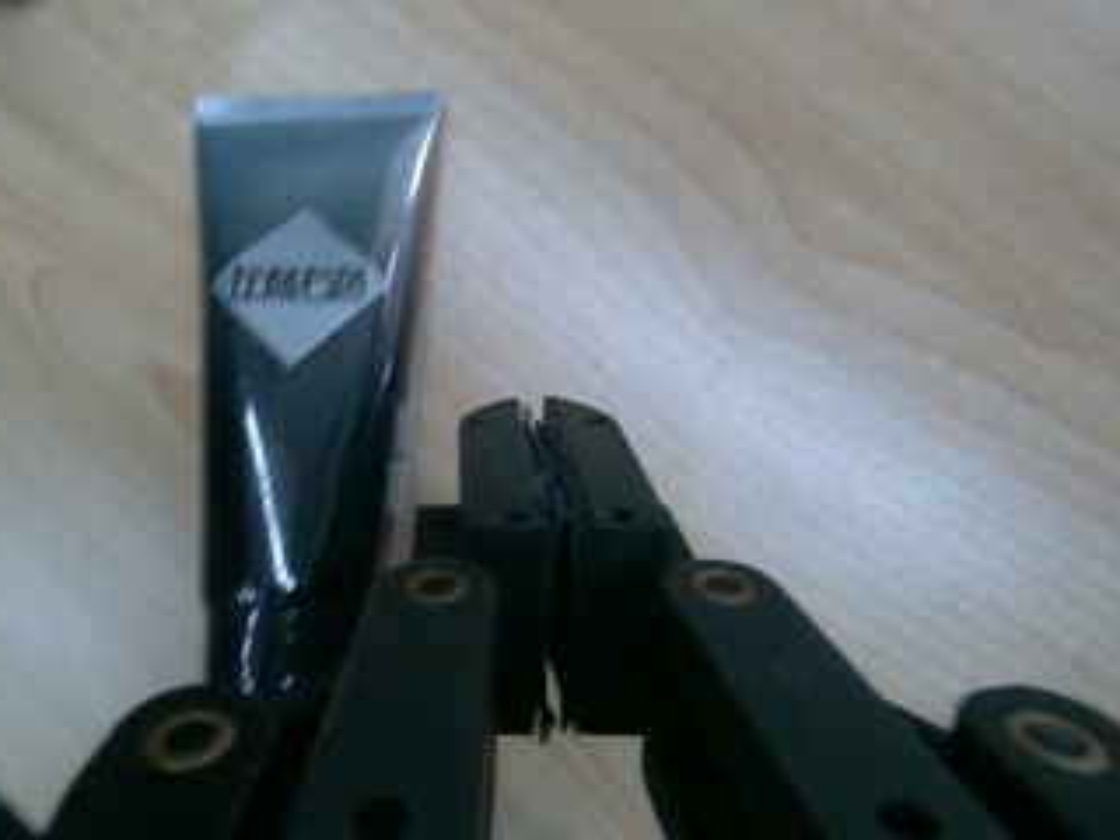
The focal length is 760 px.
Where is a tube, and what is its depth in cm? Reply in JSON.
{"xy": [313, 166], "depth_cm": 17.9}
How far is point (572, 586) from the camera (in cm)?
7.8
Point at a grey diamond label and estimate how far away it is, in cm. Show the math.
Location: (302, 281)
Edges: (251, 331), (342, 240)
Size in pixels = sqrt((342 - 251)^2 + (331 - 240)^2) = 129 px
Actual size ≈ 2.9 cm
Distance = focal length * actual size / size in pixels = 760 * 2.9 / 129 = 17.1 cm
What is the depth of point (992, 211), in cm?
17.7
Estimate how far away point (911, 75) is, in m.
0.181
